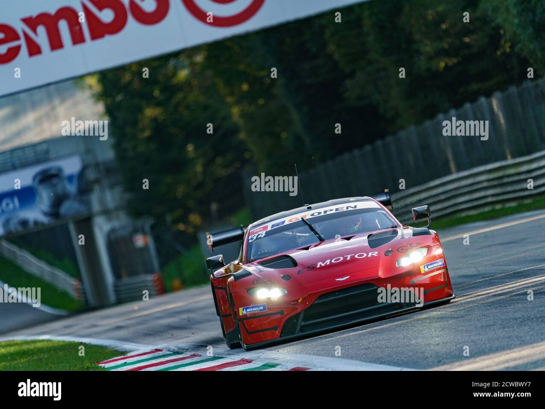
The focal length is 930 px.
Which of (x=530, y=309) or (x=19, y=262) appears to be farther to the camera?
(x=19, y=262)

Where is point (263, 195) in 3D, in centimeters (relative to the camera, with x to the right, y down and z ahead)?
(-44, -43, 4559)

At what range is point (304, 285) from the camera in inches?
344

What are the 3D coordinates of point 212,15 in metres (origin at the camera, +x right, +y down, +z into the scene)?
(-1.53, -4.81, 23.63)

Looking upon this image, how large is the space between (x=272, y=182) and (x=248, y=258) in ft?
128

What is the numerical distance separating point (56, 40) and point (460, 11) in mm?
13933

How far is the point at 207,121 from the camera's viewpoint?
63.4 meters

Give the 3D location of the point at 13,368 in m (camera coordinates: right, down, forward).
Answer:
(-3.58, 2.26, 12.81)

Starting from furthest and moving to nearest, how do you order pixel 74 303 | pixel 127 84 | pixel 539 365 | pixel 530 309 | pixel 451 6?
pixel 127 84 > pixel 74 303 > pixel 451 6 > pixel 530 309 > pixel 539 365

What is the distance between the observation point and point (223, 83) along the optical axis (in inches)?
2071

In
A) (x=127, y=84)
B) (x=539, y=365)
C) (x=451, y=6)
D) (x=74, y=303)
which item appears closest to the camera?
(x=539, y=365)

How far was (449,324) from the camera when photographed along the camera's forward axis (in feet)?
27.5

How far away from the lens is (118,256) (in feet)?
145

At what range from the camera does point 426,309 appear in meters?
9.62

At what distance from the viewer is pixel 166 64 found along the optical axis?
59921 millimetres

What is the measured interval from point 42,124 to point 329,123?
50.0ft

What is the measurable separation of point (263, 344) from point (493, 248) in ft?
22.4

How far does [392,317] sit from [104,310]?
77.3ft

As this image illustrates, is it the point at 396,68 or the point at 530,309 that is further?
the point at 396,68

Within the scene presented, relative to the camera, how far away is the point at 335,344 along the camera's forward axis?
345 inches

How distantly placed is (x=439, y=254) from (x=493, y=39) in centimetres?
2400

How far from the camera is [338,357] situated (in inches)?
307

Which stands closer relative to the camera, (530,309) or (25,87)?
(530,309)
